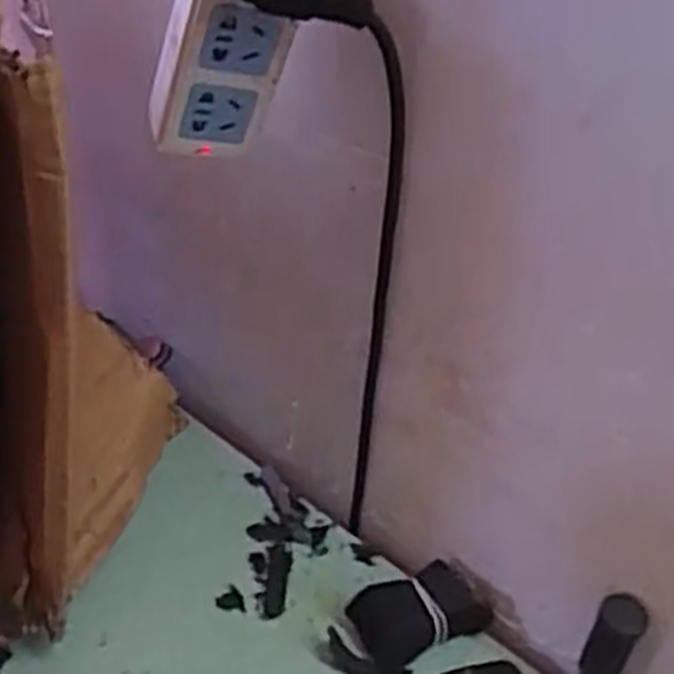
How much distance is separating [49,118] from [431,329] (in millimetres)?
239

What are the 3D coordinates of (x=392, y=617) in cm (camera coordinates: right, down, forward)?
(3.1, 15.9, 54.4)

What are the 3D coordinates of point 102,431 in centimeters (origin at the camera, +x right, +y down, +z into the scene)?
(-13.3, 5.4, 53.9)

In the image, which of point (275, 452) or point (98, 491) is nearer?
point (98, 491)

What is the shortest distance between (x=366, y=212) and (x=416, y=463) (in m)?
0.157

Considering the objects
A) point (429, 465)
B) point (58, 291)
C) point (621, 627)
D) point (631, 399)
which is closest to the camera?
point (58, 291)

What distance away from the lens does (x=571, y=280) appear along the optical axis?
0.438 metres

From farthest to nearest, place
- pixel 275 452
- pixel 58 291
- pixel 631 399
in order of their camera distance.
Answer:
1. pixel 275 452
2. pixel 631 399
3. pixel 58 291

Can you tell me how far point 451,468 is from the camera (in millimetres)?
546

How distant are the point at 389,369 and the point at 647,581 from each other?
0.172 meters

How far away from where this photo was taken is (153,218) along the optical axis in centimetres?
61.7

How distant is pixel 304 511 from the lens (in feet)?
2.022

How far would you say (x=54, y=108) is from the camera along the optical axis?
1.091ft

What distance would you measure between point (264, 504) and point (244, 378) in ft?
0.278

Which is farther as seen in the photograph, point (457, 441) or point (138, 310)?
point (138, 310)

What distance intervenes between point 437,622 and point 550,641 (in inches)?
2.65

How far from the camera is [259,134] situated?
0.480m

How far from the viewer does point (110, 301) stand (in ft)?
2.261

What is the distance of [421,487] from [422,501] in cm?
1.3

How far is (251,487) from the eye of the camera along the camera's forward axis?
2.082ft

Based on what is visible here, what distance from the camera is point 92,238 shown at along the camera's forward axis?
66.7 centimetres

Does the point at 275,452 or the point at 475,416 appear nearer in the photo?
the point at 475,416

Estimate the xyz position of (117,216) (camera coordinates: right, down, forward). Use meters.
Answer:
(-0.148, -0.081, 0.639)
